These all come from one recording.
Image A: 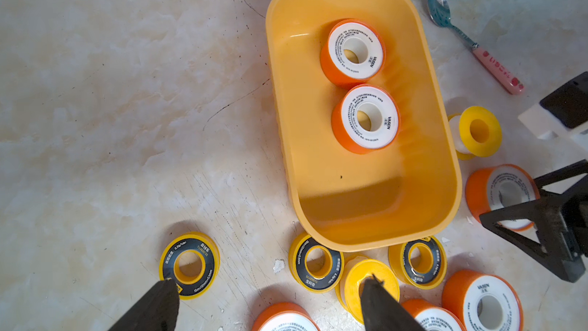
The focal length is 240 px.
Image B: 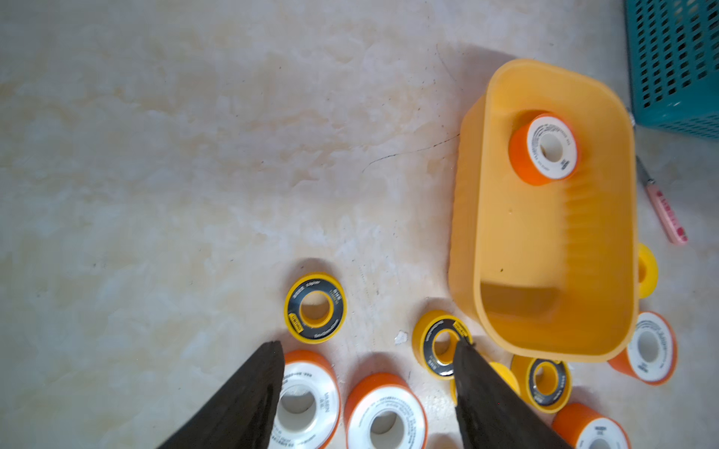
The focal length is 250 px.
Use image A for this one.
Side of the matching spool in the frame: left.
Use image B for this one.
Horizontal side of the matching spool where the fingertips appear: left
